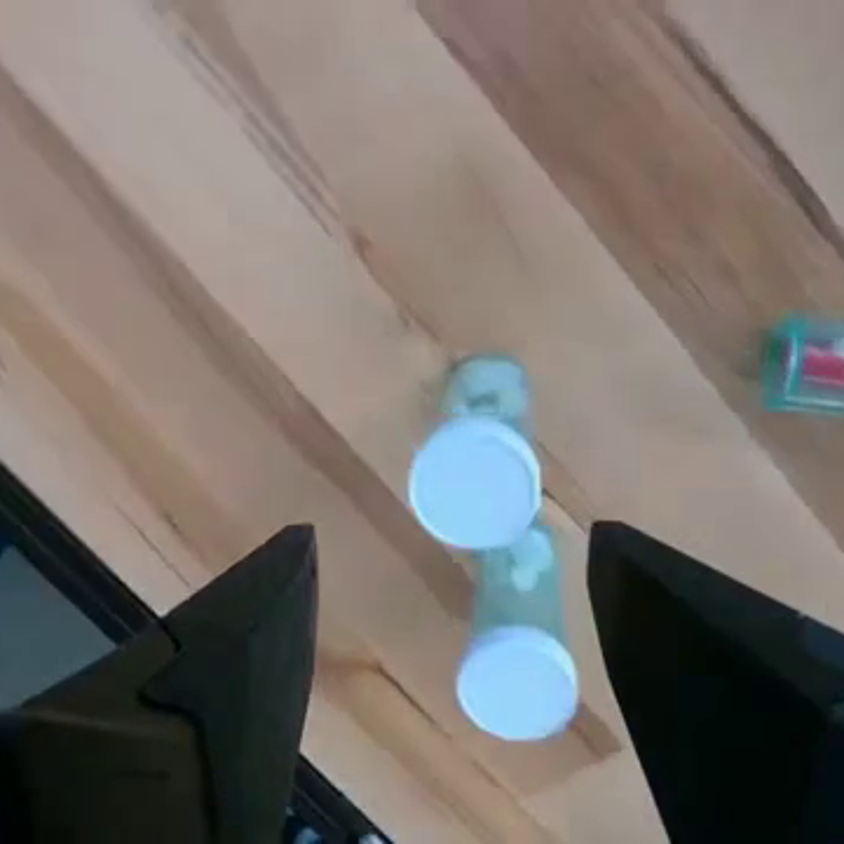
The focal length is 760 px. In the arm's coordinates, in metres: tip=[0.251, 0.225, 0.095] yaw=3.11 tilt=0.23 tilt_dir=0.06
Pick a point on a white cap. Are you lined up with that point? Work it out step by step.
White cap: at (474, 472)
Where the gripper would land: (495, 441)
Offset right in the image ≈ -0.004 m
Offset up in the image ≈ -0.007 m
Image right, in the arm's axes = (cos(yaw), sin(yaw)) = (cos(3.11), sin(3.11)) = (-1.000, 0.032)
Image up, in the arm's axes = (-sin(yaw), cos(yaw)) = (-0.032, -1.000)
Move = offset right * image right + offset up * image up = -0.004 * (-1.000, 0.032) + (-0.007) * (-0.032, -1.000) = (0.004, 0.007) m
Target = tip + move = (0.251, 0.225) + (0.004, 0.007) = (0.255, 0.232) m
Distance to move = sqrt(0.004^2 + 0.007^2) = 0.008 m
Lined up (within 0.02 m)? 0.008 < 0.02, so yes
